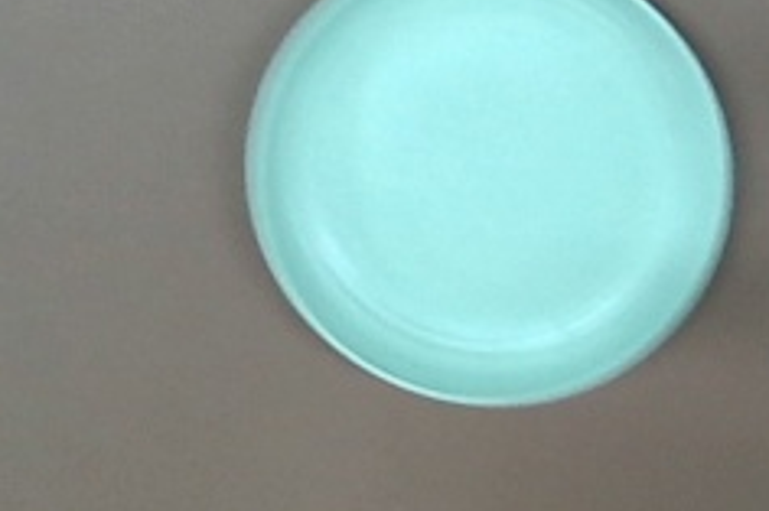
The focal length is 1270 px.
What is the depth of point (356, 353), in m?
0.55
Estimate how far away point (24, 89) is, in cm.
54.7
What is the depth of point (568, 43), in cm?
53.1
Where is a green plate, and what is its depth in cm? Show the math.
Position in the image: (487, 167)
Edges: (319, 3), (660, 343)
Apparent size = sqrt((660 - 319)^2 + (343 - 3)^2) = 482 px
Real size ≈ 20.2 cm
Depth = focal length * real size / apparent size = 1270 * 20.2 / 482 = 53.2 cm
